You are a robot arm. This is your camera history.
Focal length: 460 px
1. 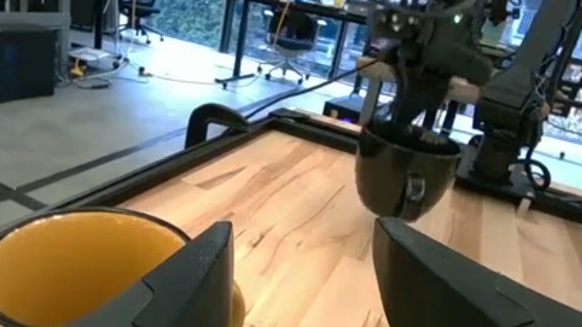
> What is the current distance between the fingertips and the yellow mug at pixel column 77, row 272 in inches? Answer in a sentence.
The yellow mug at pixel column 77, row 272 is 8.5 inches away.
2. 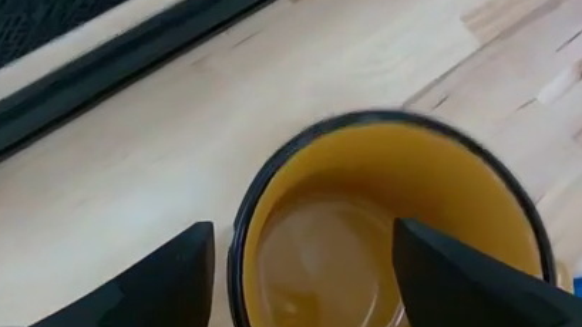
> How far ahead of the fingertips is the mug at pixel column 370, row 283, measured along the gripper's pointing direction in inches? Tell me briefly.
Something like 4.4 inches.
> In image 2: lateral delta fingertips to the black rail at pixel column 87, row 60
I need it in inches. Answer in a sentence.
It comes to 4.1 inches left.
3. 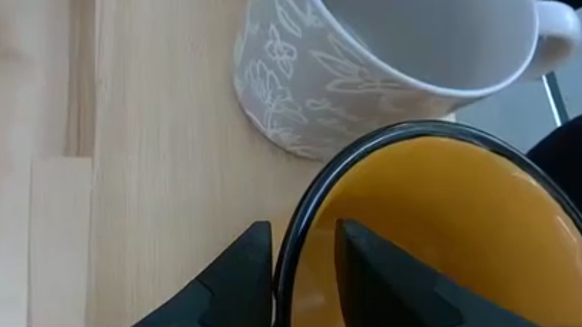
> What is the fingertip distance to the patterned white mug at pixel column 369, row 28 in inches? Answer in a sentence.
The fingertips are 5.4 inches from the patterned white mug at pixel column 369, row 28.
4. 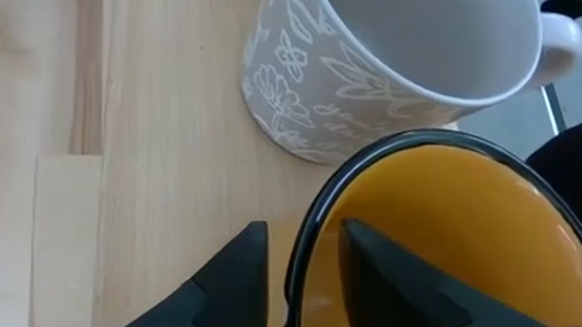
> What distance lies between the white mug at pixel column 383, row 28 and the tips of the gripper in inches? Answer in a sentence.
The white mug at pixel column 383, row 28 is 5.5 inches away.
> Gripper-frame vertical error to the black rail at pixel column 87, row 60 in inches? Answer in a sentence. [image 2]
That's 0.8 inches up, gripper frame.
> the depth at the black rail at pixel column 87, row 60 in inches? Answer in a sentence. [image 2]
I'd say 10.0 inches.
